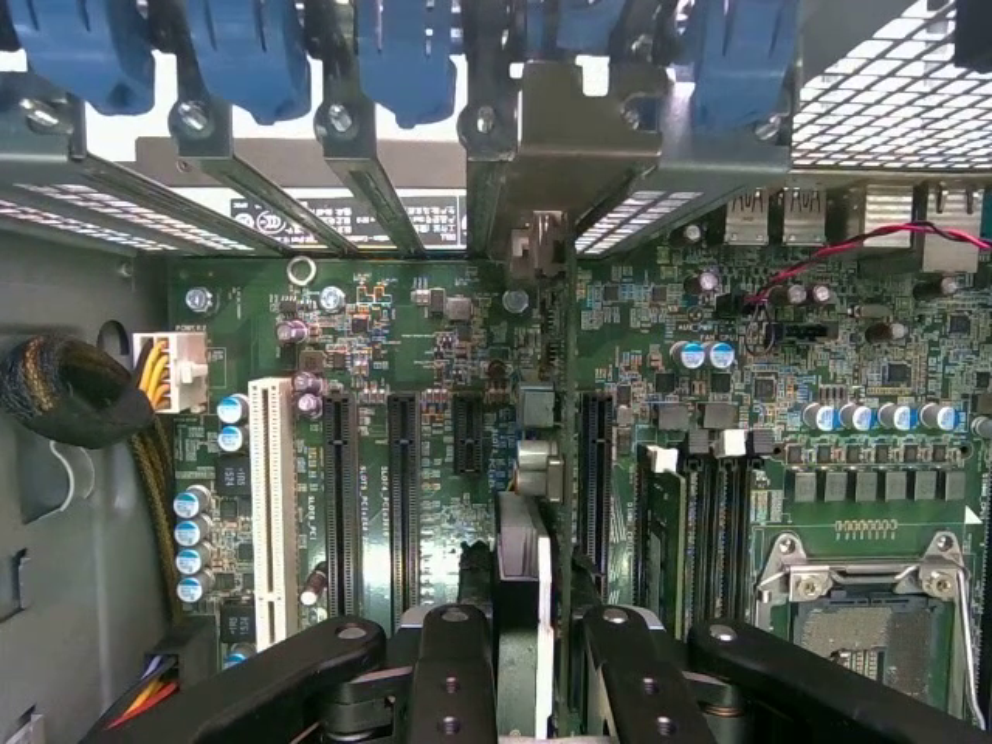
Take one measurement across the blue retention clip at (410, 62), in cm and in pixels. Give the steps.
Physical span ≈ 1.1 cm
Edges: (360, 65), (452, 61)
Apparent span = √((452 − 360)² + (65 − 61)²) = 92 px
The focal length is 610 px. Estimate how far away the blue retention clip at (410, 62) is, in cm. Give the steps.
Distance = focal length × physical span / apparent span = 610 × 1.1 / 92 = 7.3 cm
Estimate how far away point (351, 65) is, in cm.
8.1
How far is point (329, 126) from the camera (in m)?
0.086
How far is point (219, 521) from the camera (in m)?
0.196
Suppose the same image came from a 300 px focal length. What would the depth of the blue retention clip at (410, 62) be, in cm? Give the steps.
Distance = focal length × physical span / apparent span = 300 × 1.1 / 92 = 3.6 cm
